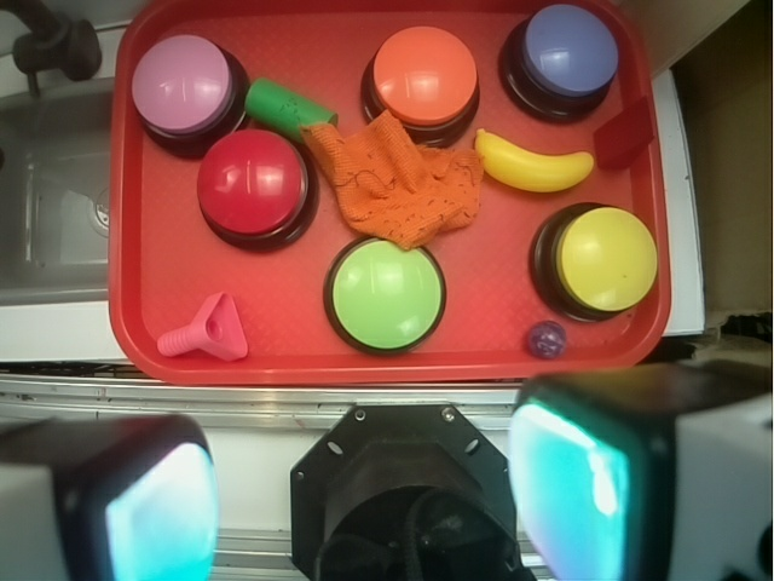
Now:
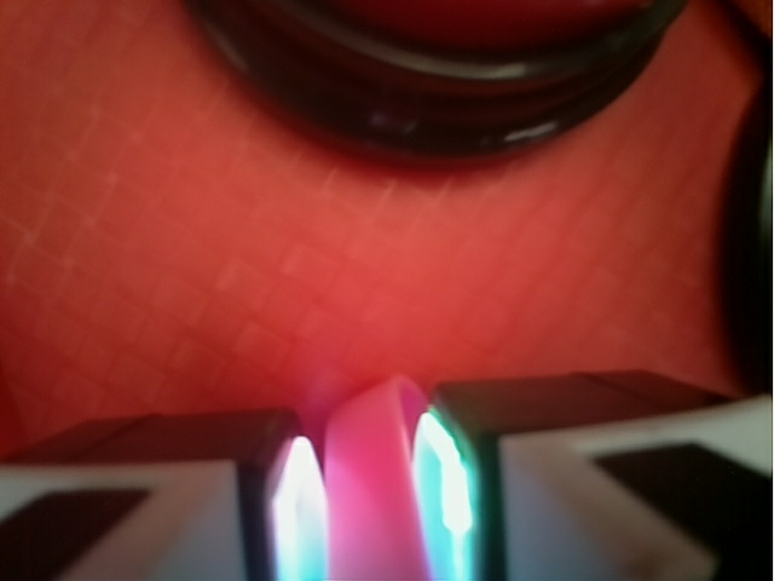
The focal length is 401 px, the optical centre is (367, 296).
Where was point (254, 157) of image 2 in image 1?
[211, 240]
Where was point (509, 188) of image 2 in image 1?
[268, 259]
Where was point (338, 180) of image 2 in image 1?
[228, 249]
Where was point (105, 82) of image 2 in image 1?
[183, 217]
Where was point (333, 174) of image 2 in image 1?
[227, 248]
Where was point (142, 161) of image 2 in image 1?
[187, 236]
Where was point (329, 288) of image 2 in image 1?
[220, 273]
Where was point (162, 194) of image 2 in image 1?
[189, 244]
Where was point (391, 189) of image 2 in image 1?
[240, 254]
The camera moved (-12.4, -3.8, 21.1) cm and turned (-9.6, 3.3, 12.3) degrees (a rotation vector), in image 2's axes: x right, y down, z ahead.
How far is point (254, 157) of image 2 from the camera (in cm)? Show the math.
Same point in image 1: (211, 240)
Lens distortion: small
Corrected for the turn = (211, 240) rotated by (9.6, -3.3, -12.3) degrees = (162, 207)
Shift in x = 162 − 254 = -92 px
Pixels from centre = 162 − 367 = -205 px
Depth = (focal length × move right − pixels from centre × move ahead) / shift = (401 × (-12.4) − (-205) × 21.1) / (-92) = (-4972.4 − (-4325.5)) / (-92) = -646.9 / (-92) = 7.0 cm
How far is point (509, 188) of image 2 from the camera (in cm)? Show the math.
Same point in image 1: (268, 259)
Lens distortion: small
Corrected for the turn = (268, 259) rotated by (9.6, -3.3, -12.3) degrees = (227, 215)
Shift in x = 227 − 509 = -282 px
Pixels from centre = 227 − 367 = -140 px
Depth = (focal length × move right − pixels from centre × move ahead) / shift = (401 × (-12.4) − (-140) × 21.1) / (-282) = (-4972.4 − (-2954)) / (-282) = -2018.4 / (-282) = 7.2 cm
